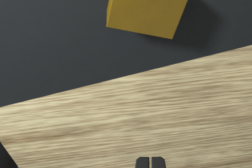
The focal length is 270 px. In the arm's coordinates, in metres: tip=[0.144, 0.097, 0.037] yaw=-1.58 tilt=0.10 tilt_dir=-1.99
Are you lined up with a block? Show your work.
Block: pixel (145, 4)
Going straight down, the gripper lands at: (135, 23)
Gap right in the image ≈ 0.008 m
Gap up in the image ≈ 0.016 m
Image right, in the arm's axes = (cos(yaw), sin(yaw)) = (cos(-1.58), sin(-1.58)) = (-0.009, -1.000)
Image up, in the arm's axes = (-sin(yaw), cos(yaw)) = (1.000, -0.009)
Move = gap right · image right + gap up · image up = 0.008 · (-0.009, -1.000) + 0.016 · (1.000, -0.009) = (0.016, -0.008) m
Goal = tip + move = (0.144, 0.097) + (0.016, -0.008) = (0.160, 0.089) m
Length of the move = √(0.016² + (-0.008)²) = 0.018 m
Lined up (within 0.02 m)? 0.018 < 0.02, so yes
